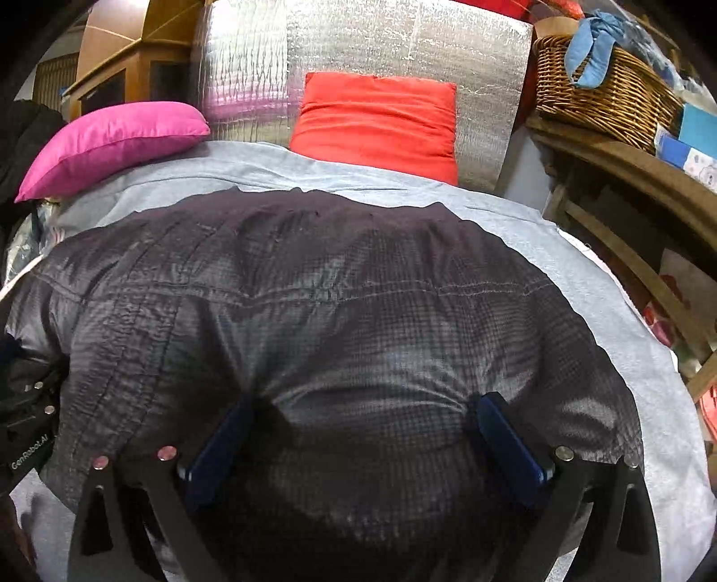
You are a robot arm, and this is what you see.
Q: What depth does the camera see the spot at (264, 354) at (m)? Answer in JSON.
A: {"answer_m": 0.107}
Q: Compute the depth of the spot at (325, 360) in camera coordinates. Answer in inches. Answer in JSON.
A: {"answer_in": 4.3}
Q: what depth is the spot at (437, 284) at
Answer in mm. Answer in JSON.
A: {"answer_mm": 136}
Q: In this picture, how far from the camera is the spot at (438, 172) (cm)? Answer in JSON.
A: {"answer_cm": 52.6}
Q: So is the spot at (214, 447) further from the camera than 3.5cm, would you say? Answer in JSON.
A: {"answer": true}
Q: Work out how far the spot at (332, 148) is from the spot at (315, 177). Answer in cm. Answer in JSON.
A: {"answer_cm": 14.8}
